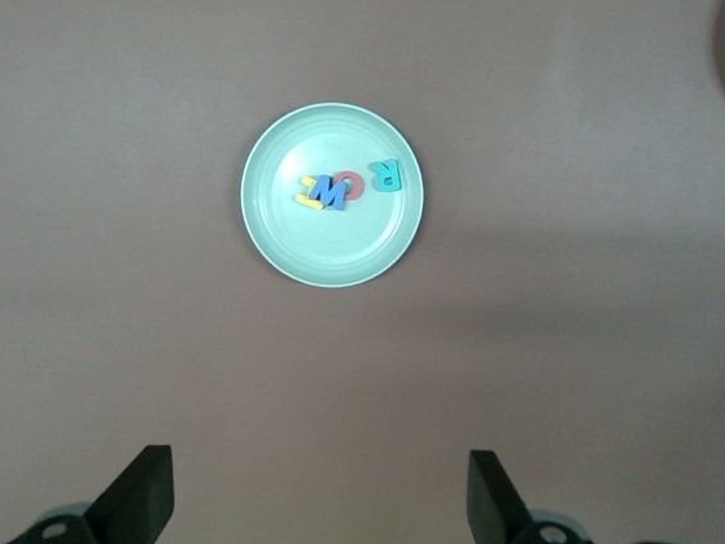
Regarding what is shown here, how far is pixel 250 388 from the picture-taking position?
613 mm

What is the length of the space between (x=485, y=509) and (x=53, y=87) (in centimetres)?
60.9

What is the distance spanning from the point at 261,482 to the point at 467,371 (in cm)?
30.0

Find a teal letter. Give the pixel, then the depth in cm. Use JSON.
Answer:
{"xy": [385, 177], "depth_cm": 56.4}

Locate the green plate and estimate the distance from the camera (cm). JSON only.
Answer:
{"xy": [274, 222], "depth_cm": 56.8}

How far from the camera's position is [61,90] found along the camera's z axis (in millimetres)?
539

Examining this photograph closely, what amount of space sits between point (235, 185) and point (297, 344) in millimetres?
201

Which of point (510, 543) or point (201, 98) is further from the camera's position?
point (201, 98)

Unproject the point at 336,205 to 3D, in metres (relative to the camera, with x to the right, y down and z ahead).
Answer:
(-0.029, -0.073, 0.561)

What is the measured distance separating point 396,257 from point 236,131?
0.740 feet

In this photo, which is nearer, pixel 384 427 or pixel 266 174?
pixel 266 174

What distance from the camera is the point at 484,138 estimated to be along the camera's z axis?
1.879 ft

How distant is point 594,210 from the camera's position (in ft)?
1.952

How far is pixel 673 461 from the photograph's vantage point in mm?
666

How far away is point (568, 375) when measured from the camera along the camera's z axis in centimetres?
63.3

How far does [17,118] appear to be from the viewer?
54.2 cm

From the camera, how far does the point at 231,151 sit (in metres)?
0.561

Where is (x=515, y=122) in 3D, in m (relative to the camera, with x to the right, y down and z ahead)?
(0.172, -0.168, 0.571)

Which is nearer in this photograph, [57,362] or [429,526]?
[57,362]
